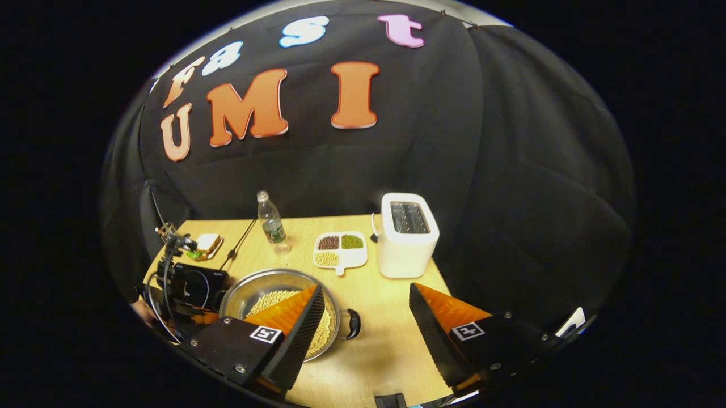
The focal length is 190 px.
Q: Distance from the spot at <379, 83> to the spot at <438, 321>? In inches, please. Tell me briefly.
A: About 23.3in apart.
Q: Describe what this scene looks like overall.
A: A wooden table stands in front of a black curtain with large colourful letters on it. Several items are set out on the table, including a metal pan of pale beans or grains, a divided white dish, a clear bottle and a white appliance. Two black and orange gripper fingers reach in from the bottom of the view.
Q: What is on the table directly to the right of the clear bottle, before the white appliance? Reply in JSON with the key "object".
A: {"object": "white divided dish"}
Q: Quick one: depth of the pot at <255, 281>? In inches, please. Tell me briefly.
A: Estimated at 12.5in.
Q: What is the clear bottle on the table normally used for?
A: Holding a drink
